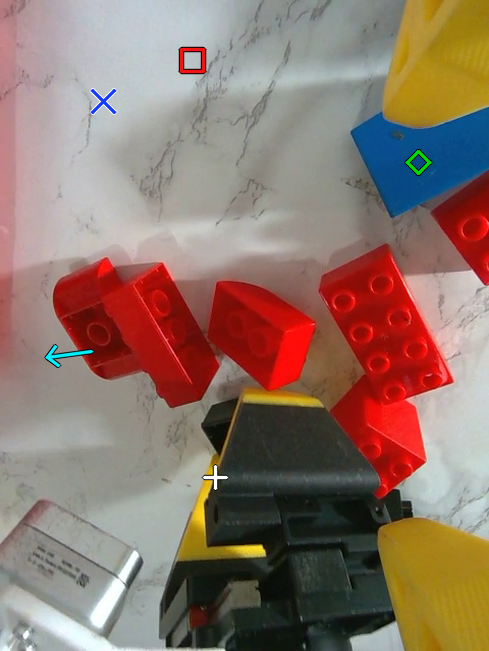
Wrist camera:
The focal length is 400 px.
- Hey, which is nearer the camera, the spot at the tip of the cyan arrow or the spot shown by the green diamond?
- the spot shown by the green diamond
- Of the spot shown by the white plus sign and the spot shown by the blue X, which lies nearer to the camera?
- the spot shown by the white plus sign
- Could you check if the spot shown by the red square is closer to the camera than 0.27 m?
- yes
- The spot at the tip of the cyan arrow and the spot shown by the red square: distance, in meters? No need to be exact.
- 0.18 m
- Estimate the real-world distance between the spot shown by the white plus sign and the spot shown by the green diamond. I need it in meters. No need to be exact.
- 0.12 m
